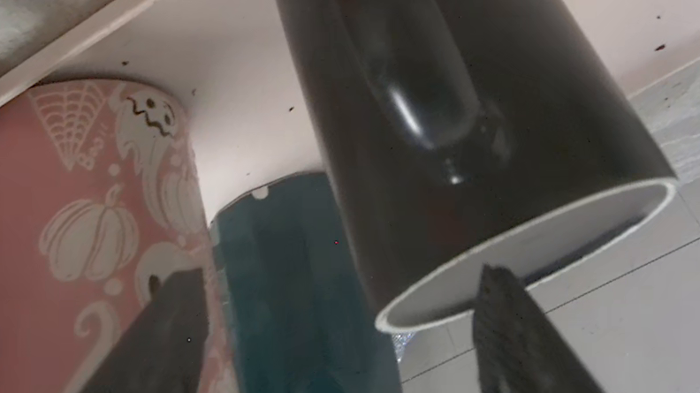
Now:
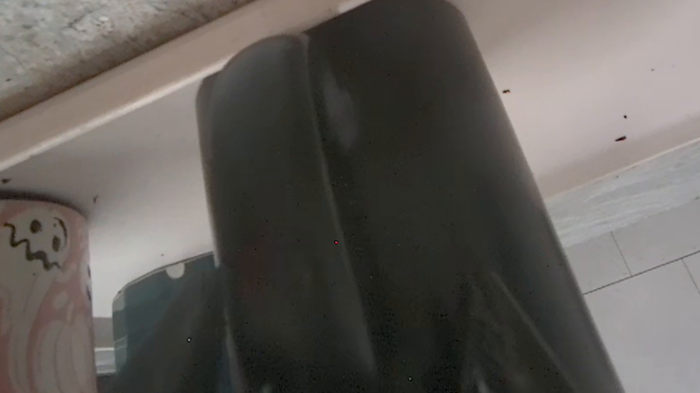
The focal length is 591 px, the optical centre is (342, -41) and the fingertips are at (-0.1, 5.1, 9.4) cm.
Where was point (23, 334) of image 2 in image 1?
[152, 176]
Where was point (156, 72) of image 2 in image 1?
out of view
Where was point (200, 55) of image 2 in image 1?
out of view
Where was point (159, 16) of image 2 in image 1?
out of view
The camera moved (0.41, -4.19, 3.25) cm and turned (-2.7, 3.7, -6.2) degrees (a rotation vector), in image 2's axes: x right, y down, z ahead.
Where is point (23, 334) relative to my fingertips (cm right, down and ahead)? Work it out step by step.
In image 1: (152, 176)
Lens distortion: small
Without the rotation = (152, 176) rotated by (2.7, -3.7, 6.2) degrees = (91, 126)
Shift in y = 126 − 334 = -208 px
Pixels from centre = 126 − (-41) = 167 px
Depth = (focal length × move down − pixels from centre × move ahead) / shift = (591 × (-4.19) − 167 × 3.25) / (-208) = (-2476.29 − 542.75) / (-208) = -3019.04 / (-208) = 14.5 cm
Right of the camera ≈ -7.8 cm
Down from the camera ≈ 8.6 cm
From the fingertips = (right, down, depth) − fingertips = (-7.8, 8.6, 14.5) − (-0.1, 5.1, 9.4) = (-7.7, 3.5, 5.1) cm
Is that point where the fingertips would close? no
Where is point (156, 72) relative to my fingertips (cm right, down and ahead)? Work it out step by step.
In image 1: out of view, so can't triangulate
Depth ≈ 12.4 cm
Right of the camera ≈ -3.9 cm
Down from the camera ≈ 2.2 cm
From the fingertips = (right, down, depth) − fingertips = (-3.9, 2.2, 12.4) − (-0.1, 5.1, 9.4) = (-3.8, -2.9, 3.0) cm
Is that point where the fingertips would close? no
